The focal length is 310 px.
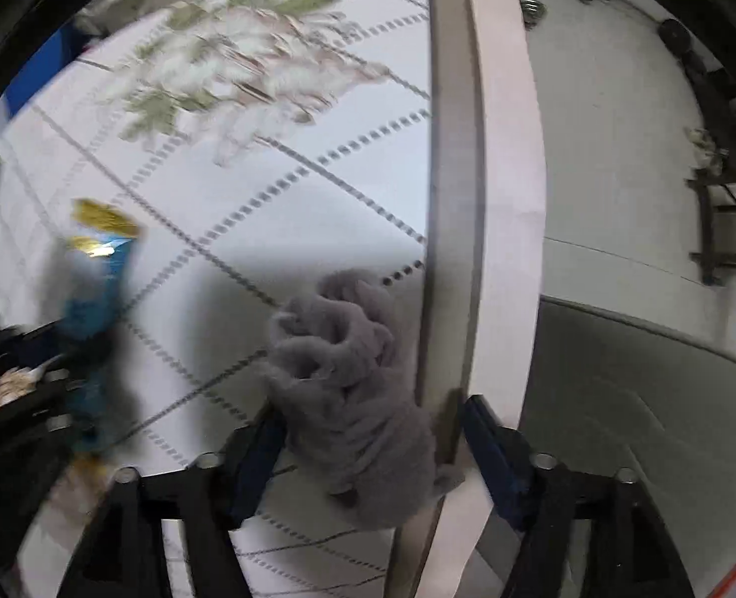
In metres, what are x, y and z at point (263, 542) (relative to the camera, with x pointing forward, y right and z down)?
(0.152, -0.074, 0.166)

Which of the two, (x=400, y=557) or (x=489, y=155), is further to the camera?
(x=400, y=557)

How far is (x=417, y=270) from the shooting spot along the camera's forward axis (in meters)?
0.130

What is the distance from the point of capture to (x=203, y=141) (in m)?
0.125

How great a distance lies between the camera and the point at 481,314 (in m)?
0.129

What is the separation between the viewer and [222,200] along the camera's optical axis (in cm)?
12.9

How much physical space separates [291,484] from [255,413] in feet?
0.155

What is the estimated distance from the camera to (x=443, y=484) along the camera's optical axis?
0.117 metres

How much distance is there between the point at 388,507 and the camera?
105 millimetres

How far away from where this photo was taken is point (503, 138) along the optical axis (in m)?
0.120

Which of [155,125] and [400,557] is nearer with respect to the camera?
[155,125]

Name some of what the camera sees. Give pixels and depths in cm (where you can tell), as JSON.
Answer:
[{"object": "grey chair seat", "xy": [652, 405]}, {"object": "crumpled grey cloth", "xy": [348, 380], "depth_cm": 10.2}]

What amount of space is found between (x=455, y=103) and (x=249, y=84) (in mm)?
103

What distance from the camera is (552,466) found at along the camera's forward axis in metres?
0.064

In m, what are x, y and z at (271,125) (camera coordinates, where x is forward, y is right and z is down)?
(0.124, -0.046, -0.083)

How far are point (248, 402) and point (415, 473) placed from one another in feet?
0.290

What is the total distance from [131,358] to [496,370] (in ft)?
0.664
